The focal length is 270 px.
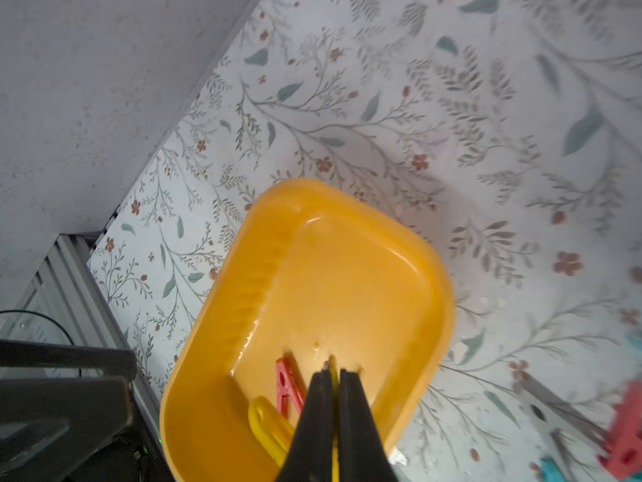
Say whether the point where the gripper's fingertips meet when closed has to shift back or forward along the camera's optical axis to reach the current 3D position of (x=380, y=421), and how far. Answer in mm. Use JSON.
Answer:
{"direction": "forward", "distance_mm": 120}

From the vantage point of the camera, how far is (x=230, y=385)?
0.275 m

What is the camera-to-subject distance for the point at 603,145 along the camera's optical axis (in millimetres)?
182

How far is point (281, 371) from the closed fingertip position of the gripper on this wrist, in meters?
0.168

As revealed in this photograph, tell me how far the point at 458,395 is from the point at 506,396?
1.30 inches

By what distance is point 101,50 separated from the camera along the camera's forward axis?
1.042 feet

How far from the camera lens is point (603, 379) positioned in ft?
0.567

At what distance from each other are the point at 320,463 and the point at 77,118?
0.456 meters

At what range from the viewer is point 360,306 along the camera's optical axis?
236 mm

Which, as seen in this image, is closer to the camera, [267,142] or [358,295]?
[358,295]

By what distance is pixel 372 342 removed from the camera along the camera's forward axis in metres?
0.230

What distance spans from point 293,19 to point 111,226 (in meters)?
0.340

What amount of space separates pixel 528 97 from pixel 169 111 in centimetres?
44.3

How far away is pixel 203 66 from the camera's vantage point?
0.393 meters

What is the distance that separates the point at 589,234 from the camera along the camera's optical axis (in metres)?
0.181

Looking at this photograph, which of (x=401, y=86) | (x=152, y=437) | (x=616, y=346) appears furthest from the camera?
(x=152, y=437)

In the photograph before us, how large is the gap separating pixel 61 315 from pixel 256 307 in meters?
0.343

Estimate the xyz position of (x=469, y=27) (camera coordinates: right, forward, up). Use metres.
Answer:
(0.128, 0.223, 0.171)

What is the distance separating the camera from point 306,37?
0.286 m

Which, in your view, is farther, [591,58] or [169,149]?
[169,149]

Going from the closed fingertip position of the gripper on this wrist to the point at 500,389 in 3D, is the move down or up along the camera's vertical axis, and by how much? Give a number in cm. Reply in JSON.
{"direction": "down", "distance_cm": 5.3}

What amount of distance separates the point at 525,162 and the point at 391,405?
8.02 inches

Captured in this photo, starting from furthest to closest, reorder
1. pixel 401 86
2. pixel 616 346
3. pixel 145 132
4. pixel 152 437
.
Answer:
pixel 145 132 > pixel 152 437 > pixel 401 86 > pixel 616 346

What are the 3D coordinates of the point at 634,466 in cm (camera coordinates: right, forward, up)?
(19.2, 15.7, -12.9)

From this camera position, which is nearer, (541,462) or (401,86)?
(541,462)

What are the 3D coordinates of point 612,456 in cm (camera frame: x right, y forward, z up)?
(18.4, 16.2, -12.6)

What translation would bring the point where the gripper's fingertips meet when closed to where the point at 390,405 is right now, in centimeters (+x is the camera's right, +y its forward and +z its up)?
(4.9, 11.3, -7.0)
